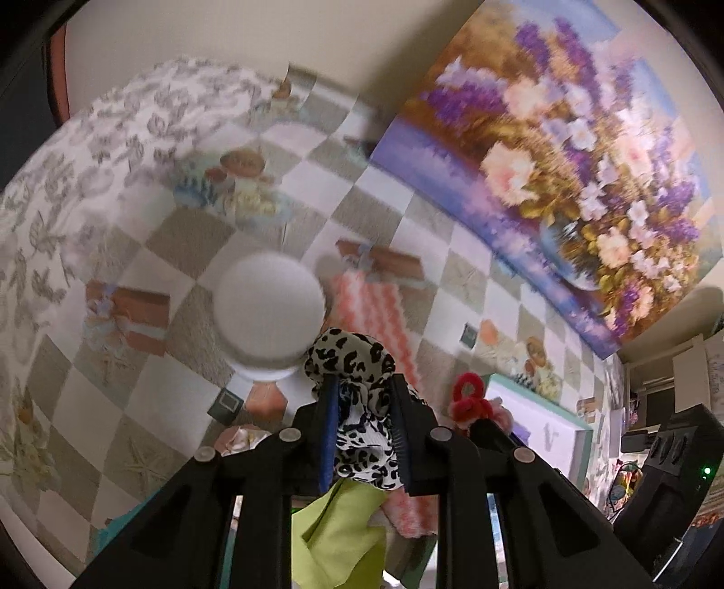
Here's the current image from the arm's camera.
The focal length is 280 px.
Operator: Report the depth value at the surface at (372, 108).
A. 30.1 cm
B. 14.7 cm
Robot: A
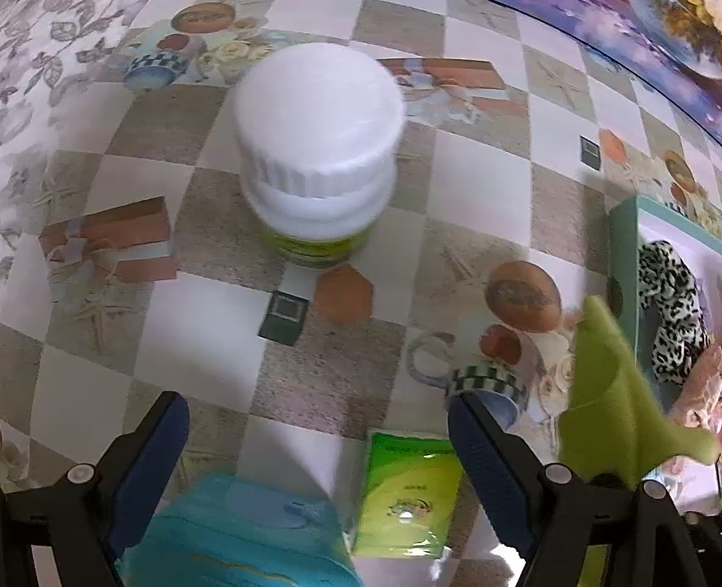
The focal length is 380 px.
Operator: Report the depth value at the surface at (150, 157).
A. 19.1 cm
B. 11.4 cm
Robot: A
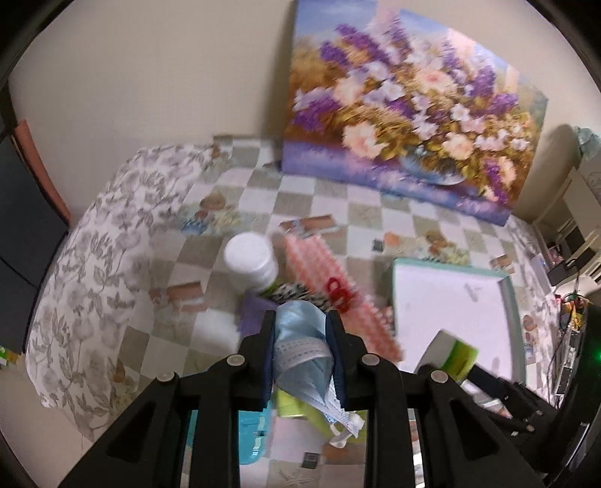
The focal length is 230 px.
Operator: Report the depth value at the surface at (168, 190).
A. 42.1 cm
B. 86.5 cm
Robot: A
